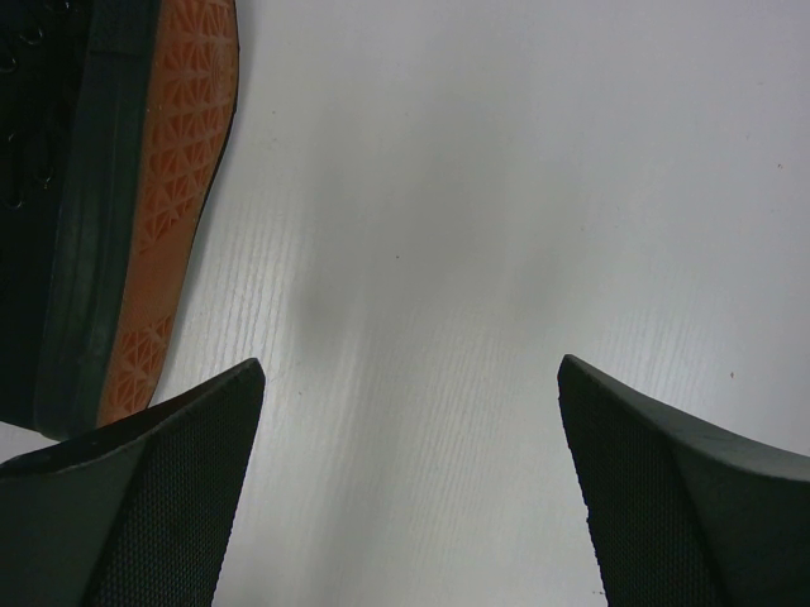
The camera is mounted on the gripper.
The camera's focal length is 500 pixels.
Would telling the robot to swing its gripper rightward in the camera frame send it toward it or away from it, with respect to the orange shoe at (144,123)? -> Away from it
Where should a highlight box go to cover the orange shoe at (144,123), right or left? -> Left
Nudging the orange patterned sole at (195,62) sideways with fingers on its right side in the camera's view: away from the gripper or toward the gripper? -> Away from the gripper
